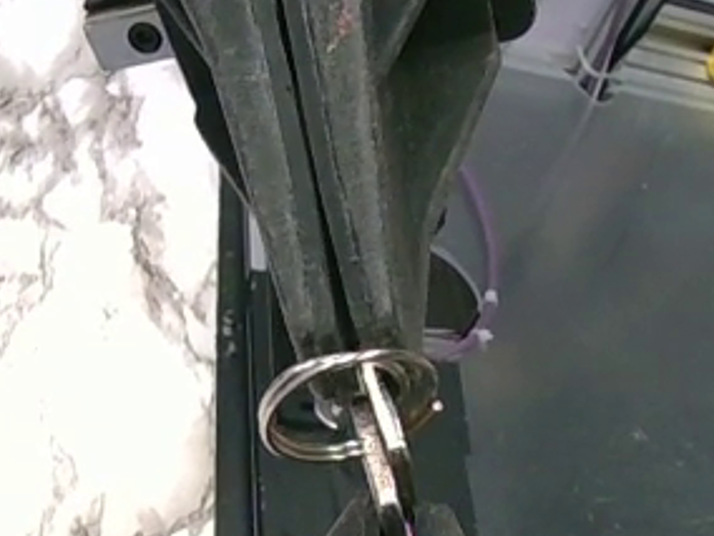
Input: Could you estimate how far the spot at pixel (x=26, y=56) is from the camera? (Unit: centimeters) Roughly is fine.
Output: approximately 68 centimeters
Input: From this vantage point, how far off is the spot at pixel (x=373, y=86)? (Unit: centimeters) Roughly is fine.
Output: approximately 12 centimeters
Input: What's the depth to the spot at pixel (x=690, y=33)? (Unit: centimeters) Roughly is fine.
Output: approximately 97 centimeters
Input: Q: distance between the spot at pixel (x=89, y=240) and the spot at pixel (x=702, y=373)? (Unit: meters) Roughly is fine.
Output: approximately 0.41 meters
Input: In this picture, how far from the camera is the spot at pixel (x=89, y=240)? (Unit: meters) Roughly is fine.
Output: approximately 0.59 meters
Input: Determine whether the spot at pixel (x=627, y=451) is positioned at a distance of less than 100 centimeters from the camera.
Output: yes
